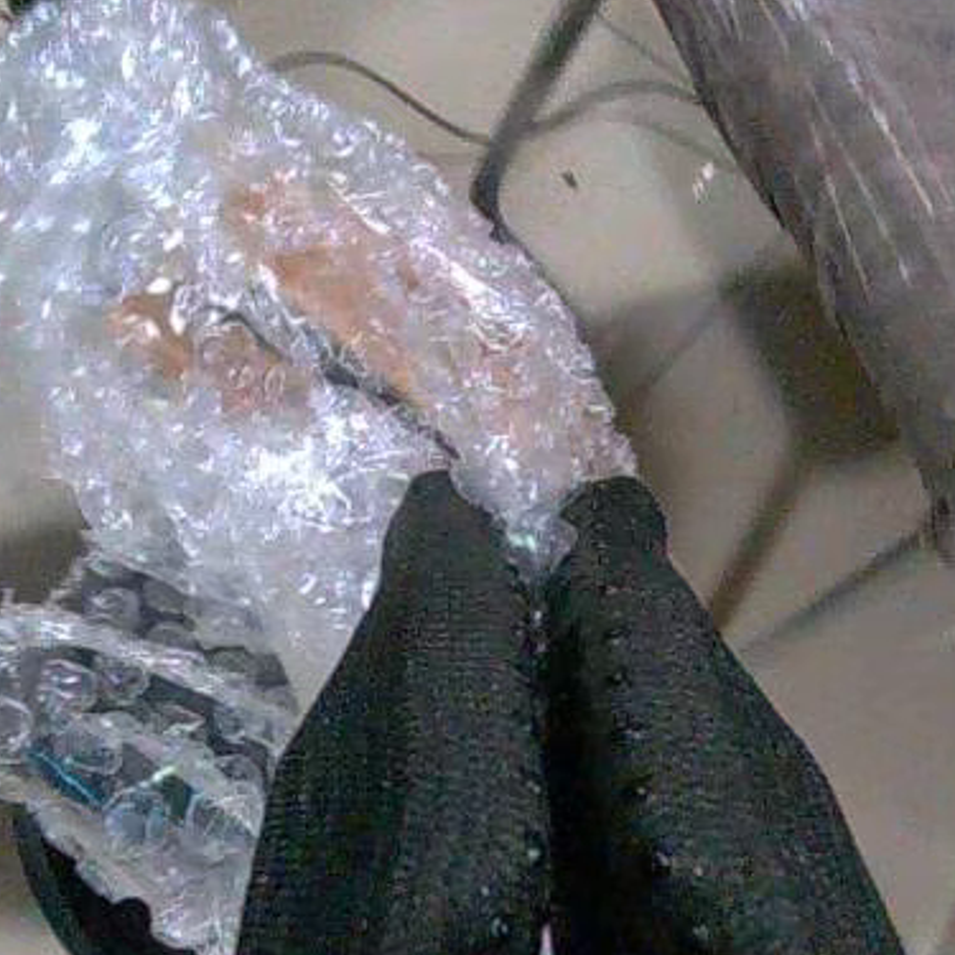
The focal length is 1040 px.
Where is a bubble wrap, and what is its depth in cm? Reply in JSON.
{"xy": [220, 309], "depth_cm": 11.9}
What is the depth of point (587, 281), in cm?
89.0
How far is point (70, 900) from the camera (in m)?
0.437
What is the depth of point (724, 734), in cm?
6.3
